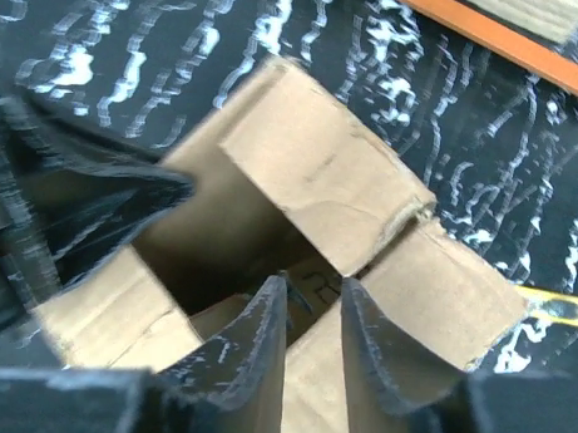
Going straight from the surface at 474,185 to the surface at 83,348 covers 33.2 cm.
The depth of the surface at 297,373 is 20.1 cm.
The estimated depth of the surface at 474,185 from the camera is 41.9 cm.
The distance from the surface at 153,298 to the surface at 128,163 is 6.1 cm.
